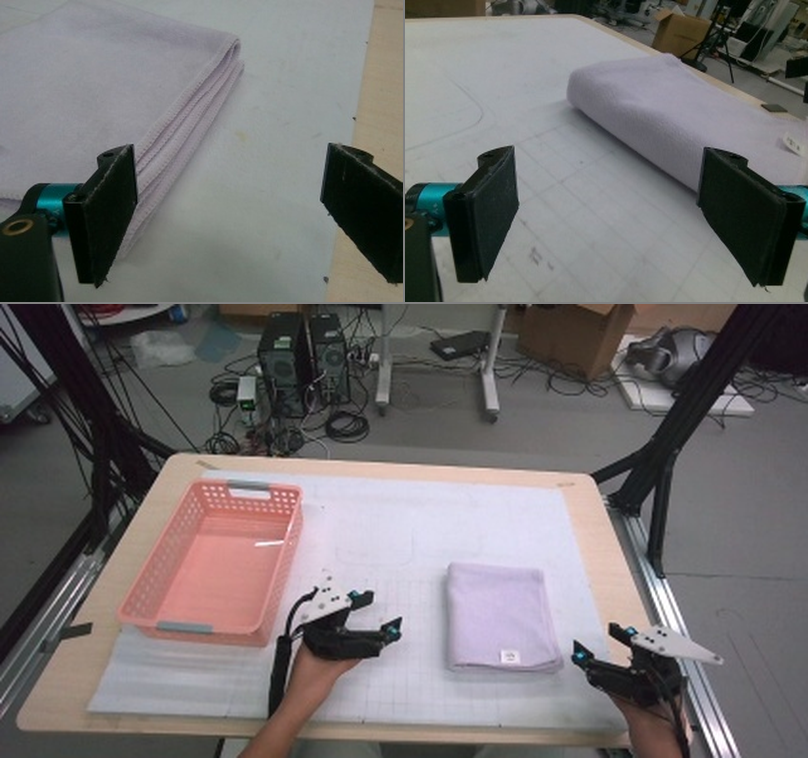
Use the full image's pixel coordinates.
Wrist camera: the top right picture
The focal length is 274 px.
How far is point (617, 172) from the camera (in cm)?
21.0
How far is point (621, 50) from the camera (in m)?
0.442
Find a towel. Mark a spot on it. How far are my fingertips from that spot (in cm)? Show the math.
Where the fingertips would meet: at (604, 169), depth ≈ 11.4 cm
Towel: at (685, 126), depth ≈ 20.1 cm
Ahead = object depth − fingertip depth = 20.1 − 11.4 = 8.7 cm
Right of the fingertips ≈ 6.7 cm
Down from the fingertips ≈ -2.6 cm
Distance = √(ahead² + right² + down²) = √(8.7² + 6.7² + (-2.6)²) = 11.3 cm
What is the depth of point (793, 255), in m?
0.185
